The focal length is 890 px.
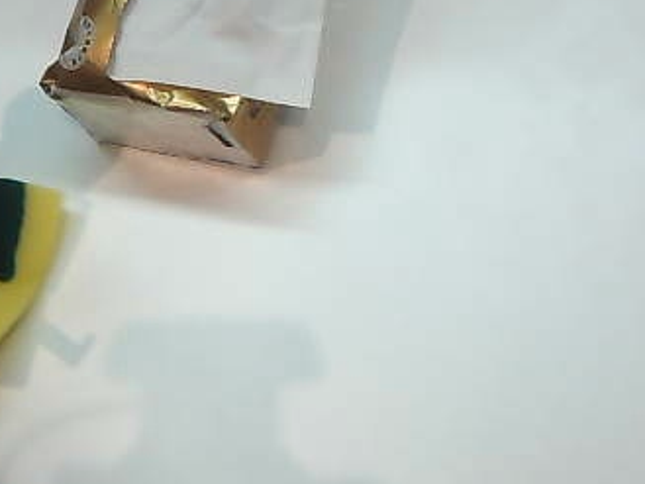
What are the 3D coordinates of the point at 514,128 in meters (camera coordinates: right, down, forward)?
(0.076, -0.045, 0.373)

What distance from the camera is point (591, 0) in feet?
1.246

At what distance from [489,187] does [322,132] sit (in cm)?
8.0

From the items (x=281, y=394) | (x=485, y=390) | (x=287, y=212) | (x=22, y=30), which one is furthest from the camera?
(x=22, y=30)

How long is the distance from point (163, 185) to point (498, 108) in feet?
0.515

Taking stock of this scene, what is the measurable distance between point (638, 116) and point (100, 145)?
24.8 centimetres

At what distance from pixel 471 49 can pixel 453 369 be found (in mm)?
137

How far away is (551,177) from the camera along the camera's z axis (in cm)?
36.0

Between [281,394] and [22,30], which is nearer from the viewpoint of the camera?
[281,394]

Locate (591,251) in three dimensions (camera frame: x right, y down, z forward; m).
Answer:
(0.099, 0.004, 0.345)

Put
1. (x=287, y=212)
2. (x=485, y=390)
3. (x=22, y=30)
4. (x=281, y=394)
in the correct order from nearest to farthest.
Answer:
(x=485, y=390), (x=281, y=394), (x=287, y=212), (x=22, y=30)

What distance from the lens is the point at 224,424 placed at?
37.2 cm

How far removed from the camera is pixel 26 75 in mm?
483

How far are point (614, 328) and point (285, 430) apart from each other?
13.1cm

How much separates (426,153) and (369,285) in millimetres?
60

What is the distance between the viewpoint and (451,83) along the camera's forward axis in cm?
38.9

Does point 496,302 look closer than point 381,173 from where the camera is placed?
Yes

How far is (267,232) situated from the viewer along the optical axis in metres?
0.396

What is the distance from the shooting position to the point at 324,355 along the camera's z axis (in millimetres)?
367

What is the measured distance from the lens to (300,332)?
1.227 feet

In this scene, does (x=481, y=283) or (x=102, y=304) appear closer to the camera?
(x=481, y=283)

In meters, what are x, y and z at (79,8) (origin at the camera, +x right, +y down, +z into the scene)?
(-0.109, -0.104, 0.399)

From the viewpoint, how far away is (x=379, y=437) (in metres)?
0.347
